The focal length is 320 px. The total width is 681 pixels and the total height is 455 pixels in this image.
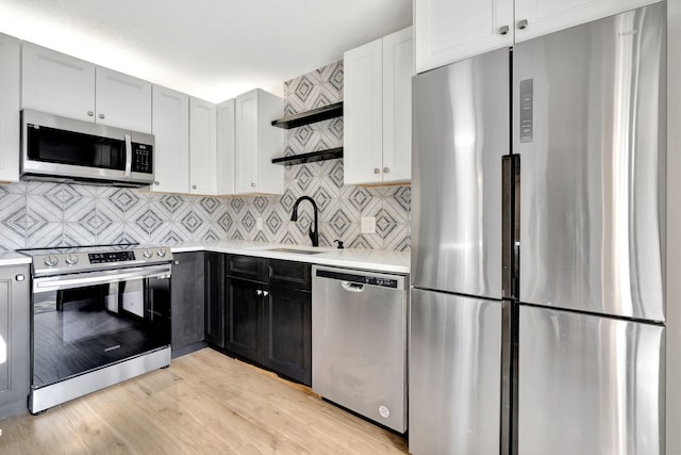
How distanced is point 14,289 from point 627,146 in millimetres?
3051

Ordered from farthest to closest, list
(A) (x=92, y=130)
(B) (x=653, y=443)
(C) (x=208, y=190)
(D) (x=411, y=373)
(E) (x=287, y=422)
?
(C) (x=208, y=190) > (A) (x=92, y=130) > (E) (x=287, y=422) > (D) (x=411, y=373) > (B) (x=653, y=443)

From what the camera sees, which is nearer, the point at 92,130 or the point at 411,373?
the point at 411,373

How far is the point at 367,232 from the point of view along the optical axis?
2.55 metres

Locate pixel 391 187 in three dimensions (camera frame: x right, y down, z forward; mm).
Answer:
(384, -307, 2426)

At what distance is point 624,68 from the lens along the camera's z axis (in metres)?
1.07

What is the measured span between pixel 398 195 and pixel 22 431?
8.68 feet

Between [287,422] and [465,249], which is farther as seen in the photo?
[287,422]

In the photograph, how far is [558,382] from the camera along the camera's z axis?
47.4 inches

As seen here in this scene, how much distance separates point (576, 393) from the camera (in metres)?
1.17

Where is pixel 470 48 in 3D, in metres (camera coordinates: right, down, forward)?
(0.58, -0.80, 1.42)

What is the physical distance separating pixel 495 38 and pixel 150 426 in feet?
8.67

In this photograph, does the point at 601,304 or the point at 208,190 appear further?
the point at 208,190

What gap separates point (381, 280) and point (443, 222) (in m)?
0.49

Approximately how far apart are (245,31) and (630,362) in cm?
276

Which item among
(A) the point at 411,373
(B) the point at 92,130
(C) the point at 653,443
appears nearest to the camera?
(C) the point at 653,443

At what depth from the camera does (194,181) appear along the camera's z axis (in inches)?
122

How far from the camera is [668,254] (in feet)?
3.74

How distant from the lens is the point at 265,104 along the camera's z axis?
2.95m

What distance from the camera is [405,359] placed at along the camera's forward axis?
166 cm

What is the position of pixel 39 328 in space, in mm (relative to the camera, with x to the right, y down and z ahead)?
(-1828, 615, 1943)

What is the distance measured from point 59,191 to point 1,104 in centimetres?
72

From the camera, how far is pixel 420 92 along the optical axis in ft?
5.03
